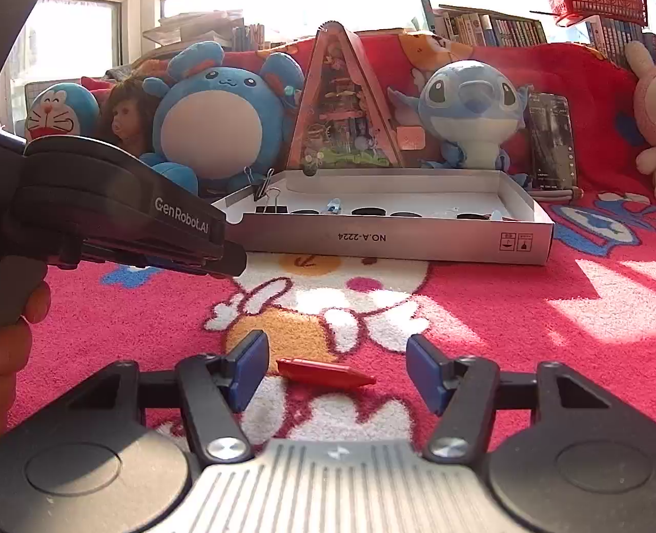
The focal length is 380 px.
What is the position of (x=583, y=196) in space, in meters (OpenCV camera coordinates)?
(0.358, -0.094, 0.442)

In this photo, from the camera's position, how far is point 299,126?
0.510m

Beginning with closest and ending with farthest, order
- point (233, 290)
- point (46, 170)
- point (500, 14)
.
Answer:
point (46, 170) < point (233, 290) < point (500, 14)

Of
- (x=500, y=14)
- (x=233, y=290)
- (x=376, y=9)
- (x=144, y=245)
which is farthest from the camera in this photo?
(x=376, y=9)

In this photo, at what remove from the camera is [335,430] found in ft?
0.473

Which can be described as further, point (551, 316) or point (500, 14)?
point (500, 14)

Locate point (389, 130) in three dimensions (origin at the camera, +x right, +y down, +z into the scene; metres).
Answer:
(0.083, -0.182, 0.489)

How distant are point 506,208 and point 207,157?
1.290 ft

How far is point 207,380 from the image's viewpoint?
0.082 meters

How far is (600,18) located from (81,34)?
3.708ft

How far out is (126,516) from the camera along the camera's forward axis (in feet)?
0.127

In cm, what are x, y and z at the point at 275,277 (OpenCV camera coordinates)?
(-3.8, 0.8, 28.1)

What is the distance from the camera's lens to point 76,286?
27.9 centimetres

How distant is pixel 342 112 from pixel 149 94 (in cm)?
30.6

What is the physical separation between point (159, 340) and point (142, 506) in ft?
0.601

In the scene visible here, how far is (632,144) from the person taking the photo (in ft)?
1.517

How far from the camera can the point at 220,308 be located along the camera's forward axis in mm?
244

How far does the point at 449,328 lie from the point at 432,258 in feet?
0.304

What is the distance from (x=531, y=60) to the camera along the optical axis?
1.632 feet

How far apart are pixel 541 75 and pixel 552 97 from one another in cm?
4.3

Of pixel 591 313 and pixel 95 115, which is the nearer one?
pixel 591 313

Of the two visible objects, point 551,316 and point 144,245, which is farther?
point 551,316

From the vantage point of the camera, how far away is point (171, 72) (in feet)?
1.579
